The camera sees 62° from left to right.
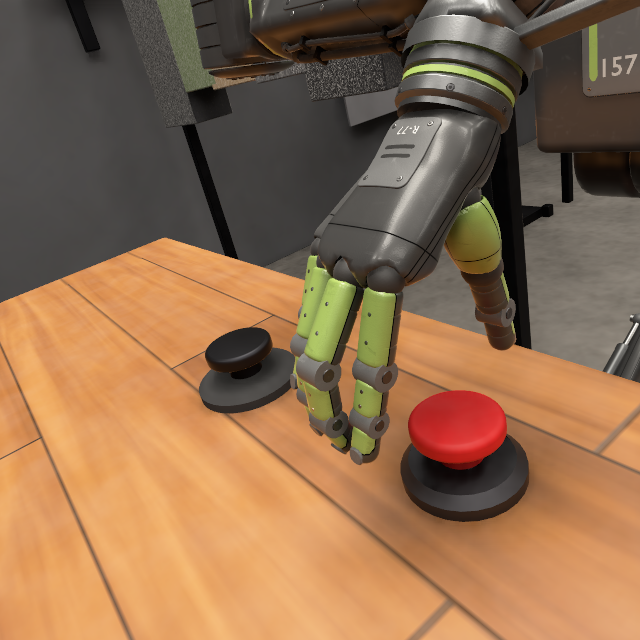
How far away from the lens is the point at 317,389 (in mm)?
252

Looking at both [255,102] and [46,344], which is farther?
[255,102]

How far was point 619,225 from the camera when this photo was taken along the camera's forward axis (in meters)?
2.456

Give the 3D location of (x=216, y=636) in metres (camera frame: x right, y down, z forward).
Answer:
(-0.053, 0.161, 0.270)

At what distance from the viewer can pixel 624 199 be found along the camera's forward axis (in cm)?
272.6

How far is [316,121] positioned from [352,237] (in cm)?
305.8

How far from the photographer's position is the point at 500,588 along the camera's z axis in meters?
0.257

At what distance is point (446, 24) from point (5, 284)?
8.400ft

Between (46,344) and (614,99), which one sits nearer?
(614,99)

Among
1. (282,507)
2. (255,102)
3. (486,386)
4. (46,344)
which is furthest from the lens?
(255,102)

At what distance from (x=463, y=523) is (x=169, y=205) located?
264.4cm

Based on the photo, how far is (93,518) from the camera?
37.1 cm

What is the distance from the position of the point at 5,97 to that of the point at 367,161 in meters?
1.996

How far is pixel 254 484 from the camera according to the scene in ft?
1.190

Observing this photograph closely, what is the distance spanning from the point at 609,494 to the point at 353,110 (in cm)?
308.7

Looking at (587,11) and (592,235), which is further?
(592,235)

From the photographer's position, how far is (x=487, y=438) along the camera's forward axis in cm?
28.7

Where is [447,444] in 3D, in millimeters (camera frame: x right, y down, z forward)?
(70, 68, 290)

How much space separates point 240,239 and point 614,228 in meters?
1.880

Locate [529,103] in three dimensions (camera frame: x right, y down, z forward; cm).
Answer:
(165.6, -171.1, 419.5)

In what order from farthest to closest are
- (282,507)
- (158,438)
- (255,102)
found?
(255,102) > (158,438) > (282,507)

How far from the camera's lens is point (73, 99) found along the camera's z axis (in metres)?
2.342

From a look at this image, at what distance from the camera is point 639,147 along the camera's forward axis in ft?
1.690
